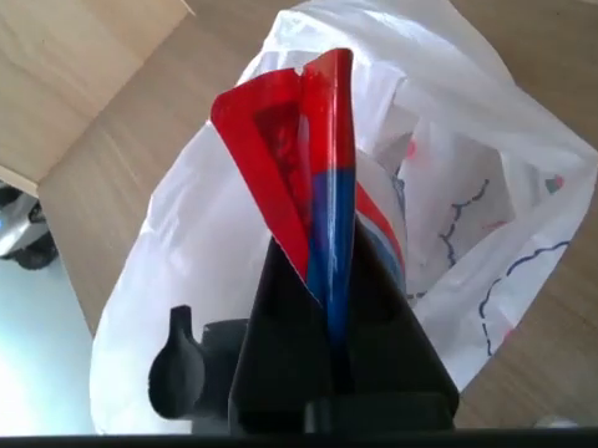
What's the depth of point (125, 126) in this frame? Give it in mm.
499
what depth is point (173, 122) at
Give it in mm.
460
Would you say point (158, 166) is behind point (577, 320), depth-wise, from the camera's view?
Yes.
